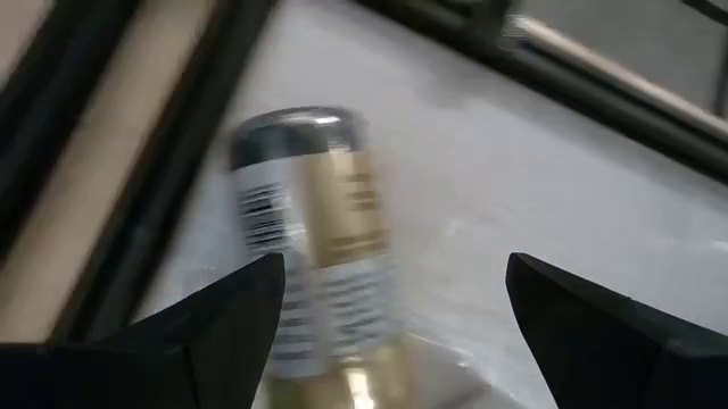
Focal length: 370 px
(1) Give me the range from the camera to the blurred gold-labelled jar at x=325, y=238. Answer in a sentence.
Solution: In camera coordinates, the blurred gold-labelled jar at x=325, y=238 has a depth of 121 mm.
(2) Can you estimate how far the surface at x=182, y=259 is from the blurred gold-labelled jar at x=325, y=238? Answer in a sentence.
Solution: The vector from the blurred gold-labelled jar at x=325, y=238 to the surface at x=182, y=259 has a length of 90 mm.
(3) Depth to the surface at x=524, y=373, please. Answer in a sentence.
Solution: In this image, the depth of the surface at x=524, y=373 is roughly 200 mm.
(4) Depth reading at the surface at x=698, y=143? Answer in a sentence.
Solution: The camera's distance to the surface at x=698, y=143 comes out to 230 mm.
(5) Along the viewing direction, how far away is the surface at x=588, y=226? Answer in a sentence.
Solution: Measured from the camera, the surface at x=588, y=226 is 220 mm away.
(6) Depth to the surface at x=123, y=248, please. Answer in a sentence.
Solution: In camera coordinates, the surface at x=123, y=248 has a depth of 149 mm.
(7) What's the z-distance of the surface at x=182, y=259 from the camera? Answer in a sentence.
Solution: The scene depth at the surface at x=182, y=259 is 171 mm.
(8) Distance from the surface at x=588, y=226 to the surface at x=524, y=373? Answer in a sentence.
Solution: The direct distance between the surface at x=524, y=373 and the surface at x=588, y=226 works out to 94 mm.
